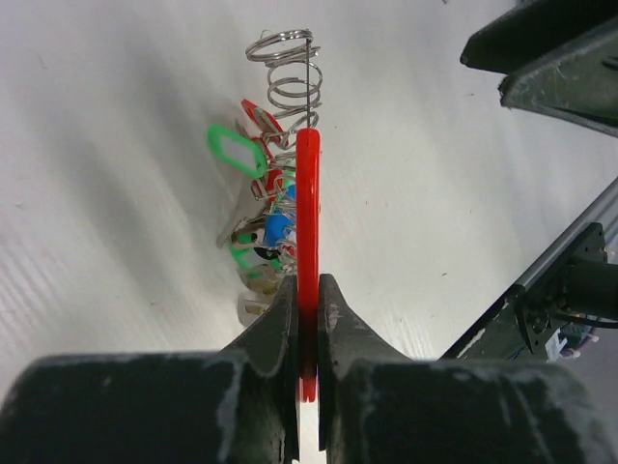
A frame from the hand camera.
- Range to the spot at pixel (228, 279)? Round it. Don't use digits.
- twenty-four centimetres
- Range to the keys at (277, 231)? Round it. Don't use digits.
- twenty-three centimetres
- Range to the spot at pixel (186, 241)? Round it. Don't use digits.
- twenty-two centimetres
